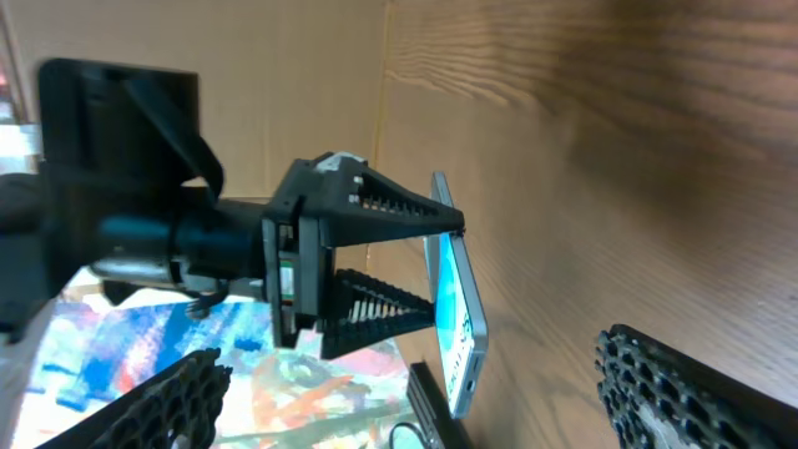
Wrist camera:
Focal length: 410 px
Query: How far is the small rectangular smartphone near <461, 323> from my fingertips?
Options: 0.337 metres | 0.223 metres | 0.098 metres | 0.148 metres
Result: 0.098 metres
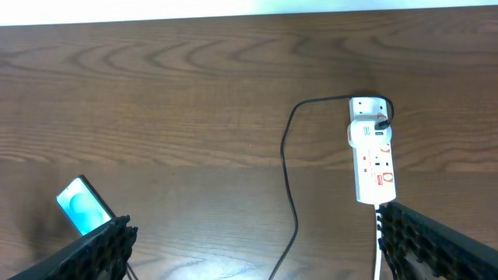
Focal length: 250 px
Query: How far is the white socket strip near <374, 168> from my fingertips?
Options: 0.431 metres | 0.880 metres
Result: 0.431 metres
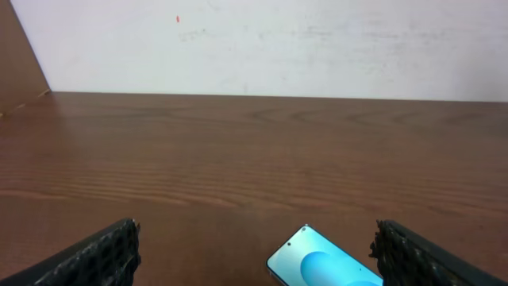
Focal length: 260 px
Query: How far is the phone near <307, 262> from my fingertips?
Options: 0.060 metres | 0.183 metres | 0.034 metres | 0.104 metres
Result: 0.183 metres
